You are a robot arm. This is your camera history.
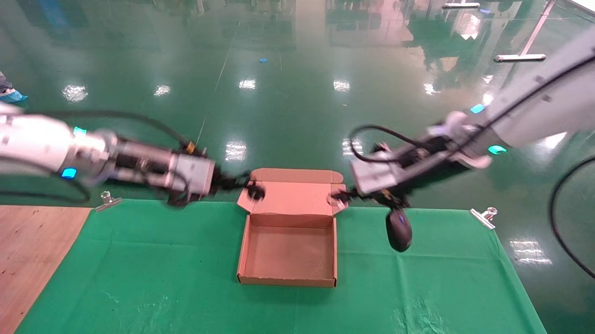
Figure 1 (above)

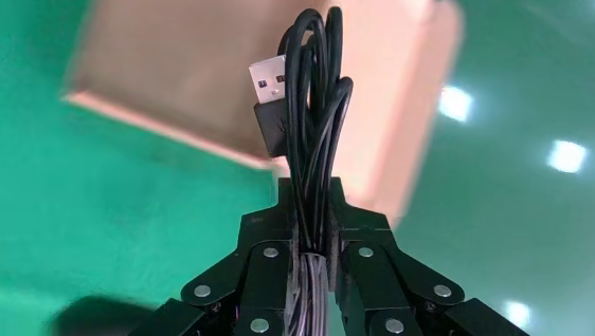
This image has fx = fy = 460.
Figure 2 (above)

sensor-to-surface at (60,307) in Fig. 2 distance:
39 cm
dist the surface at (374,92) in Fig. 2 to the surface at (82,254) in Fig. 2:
35 cm
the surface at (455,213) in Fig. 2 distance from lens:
63 cm
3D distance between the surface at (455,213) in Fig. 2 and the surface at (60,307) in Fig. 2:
49 cm
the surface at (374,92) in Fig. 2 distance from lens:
53 cm
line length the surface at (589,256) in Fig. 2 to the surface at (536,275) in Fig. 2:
15 cm
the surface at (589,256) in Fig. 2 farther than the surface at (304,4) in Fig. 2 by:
35 cm
